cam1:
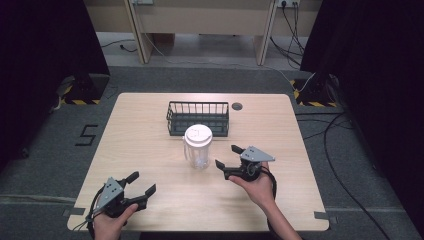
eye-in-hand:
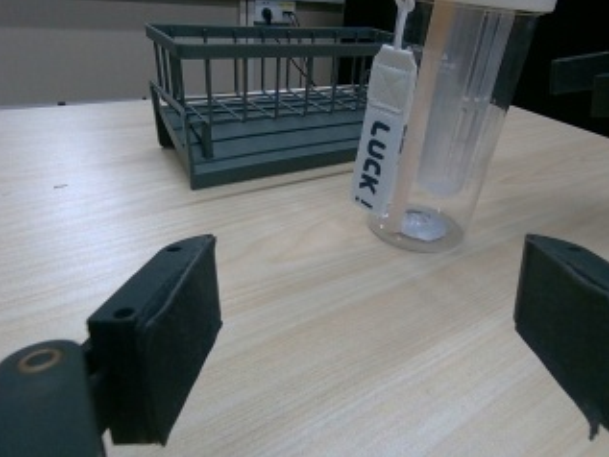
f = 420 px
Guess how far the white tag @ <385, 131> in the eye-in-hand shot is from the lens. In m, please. 0.242 m
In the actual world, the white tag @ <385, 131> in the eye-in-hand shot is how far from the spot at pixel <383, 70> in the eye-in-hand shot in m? 0.034 m
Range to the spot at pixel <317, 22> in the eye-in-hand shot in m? 1.647 m
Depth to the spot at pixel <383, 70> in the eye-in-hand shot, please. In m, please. 0.227 m
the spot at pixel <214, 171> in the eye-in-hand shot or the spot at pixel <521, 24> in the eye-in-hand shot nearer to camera The spot at pixel <521, 24> in the eye-in-hand shot
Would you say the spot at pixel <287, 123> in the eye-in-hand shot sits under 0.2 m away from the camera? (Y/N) N
